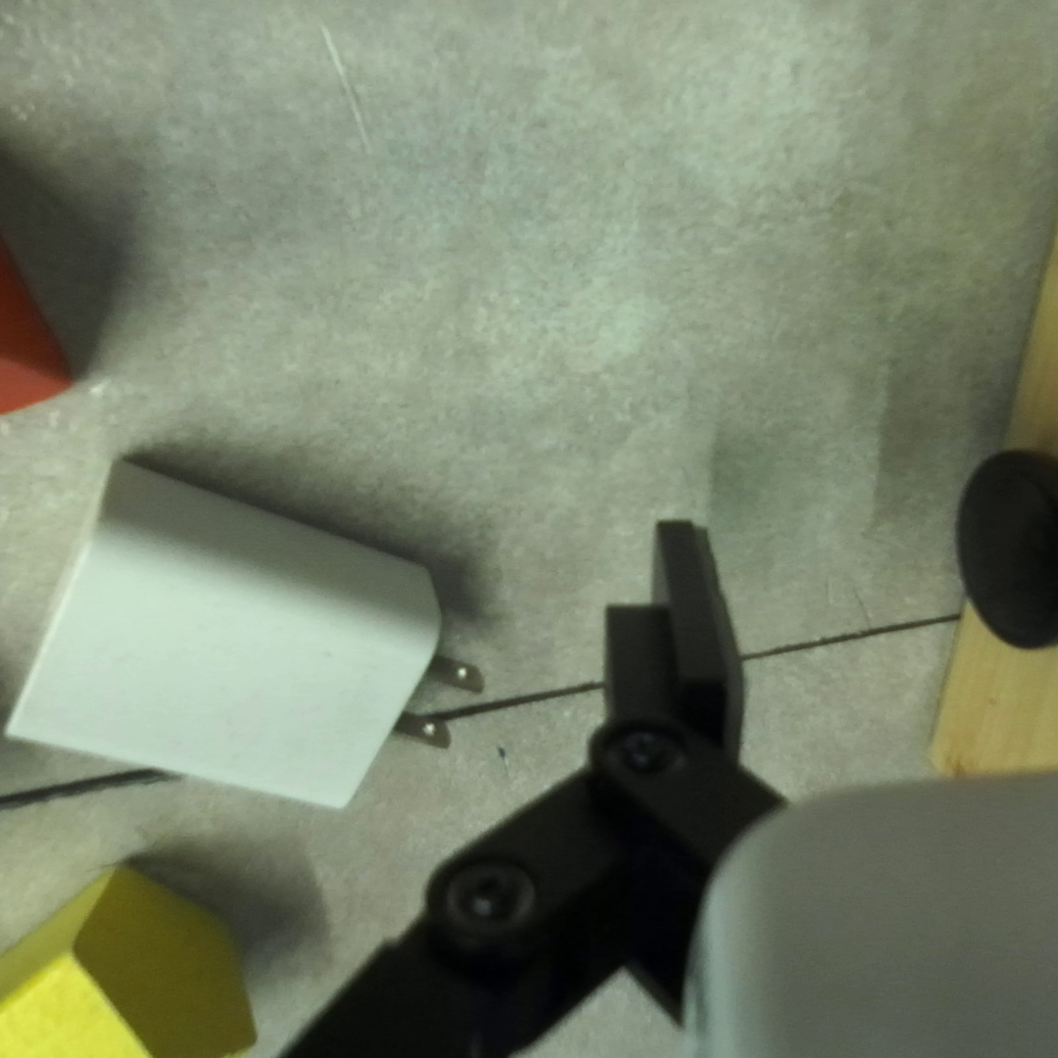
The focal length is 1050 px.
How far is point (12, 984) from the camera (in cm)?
17.6
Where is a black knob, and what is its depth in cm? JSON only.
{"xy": [1028, 548], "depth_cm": 16.5}
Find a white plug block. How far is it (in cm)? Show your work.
Location: (234, 636)
Endpoints: (56, 595), (399, 715)
Size in the image = sqrt((399 - 56)^2 + (715 - 595)^2) = 363 px
Actual size ≈ 5.2 cm
Distance = focal length * actual size / size in the image = 1050 * 5.2 / 363 = 15.0 cm
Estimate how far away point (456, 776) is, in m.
0.205
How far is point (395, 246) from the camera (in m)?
0.155
